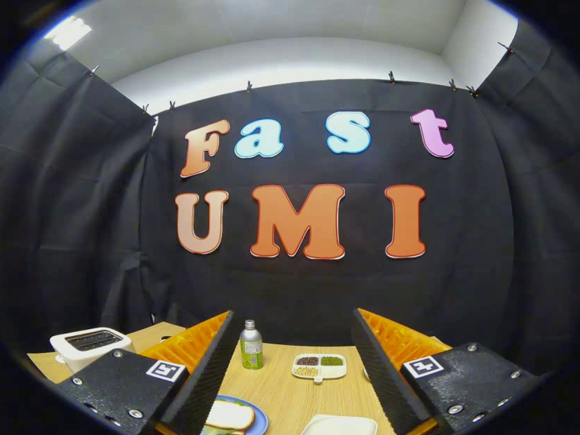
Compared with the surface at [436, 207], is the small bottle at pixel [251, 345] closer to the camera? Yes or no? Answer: Yes.
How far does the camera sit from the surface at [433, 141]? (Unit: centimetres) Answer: 80.9 centimetres.
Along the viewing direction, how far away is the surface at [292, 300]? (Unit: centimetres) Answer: 85.5 centimetres.
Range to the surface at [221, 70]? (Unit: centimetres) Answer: 134.5 centimetres.
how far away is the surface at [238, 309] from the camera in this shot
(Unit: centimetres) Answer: 90.8 centimetres.
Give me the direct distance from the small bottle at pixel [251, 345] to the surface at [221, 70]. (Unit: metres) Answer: 1.912 metres.
